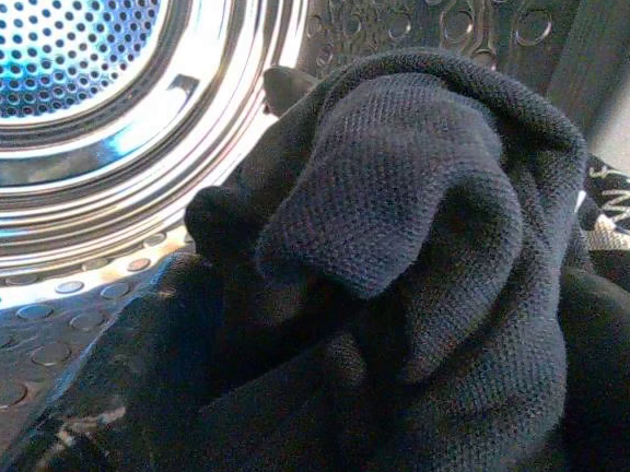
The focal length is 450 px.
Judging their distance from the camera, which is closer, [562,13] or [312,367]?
[312,367]

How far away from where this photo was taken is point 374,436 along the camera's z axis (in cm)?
6.7

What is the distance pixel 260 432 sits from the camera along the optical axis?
0.255 feet

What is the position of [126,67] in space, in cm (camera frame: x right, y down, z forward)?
(-20.5, -18.4, 48.4)

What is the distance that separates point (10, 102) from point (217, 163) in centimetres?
20.6

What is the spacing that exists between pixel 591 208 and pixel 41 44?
513mm

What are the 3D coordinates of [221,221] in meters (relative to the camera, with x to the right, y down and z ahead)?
(-0.018, -0.003, 0.088)

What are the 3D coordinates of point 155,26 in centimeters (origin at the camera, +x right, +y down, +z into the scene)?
(-17.4, -23.0, 48.6)

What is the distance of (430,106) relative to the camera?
60 mm

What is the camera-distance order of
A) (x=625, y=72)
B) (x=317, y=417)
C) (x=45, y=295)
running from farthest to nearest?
(x=45, y=295) > (x=625, y=72) > (x=317, y=417)

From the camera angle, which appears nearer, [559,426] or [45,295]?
[559,426]

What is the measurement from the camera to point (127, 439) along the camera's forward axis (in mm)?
57

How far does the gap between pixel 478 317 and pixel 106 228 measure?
0.475m

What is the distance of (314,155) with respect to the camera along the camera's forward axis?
0.206 ft

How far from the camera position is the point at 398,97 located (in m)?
0.062

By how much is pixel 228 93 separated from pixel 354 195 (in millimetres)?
499

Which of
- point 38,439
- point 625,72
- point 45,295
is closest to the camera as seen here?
point 38,439

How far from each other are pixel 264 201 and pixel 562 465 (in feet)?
0.208

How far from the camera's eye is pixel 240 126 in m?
0.517

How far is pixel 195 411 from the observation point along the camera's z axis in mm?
78

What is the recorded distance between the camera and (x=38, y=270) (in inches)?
16.79
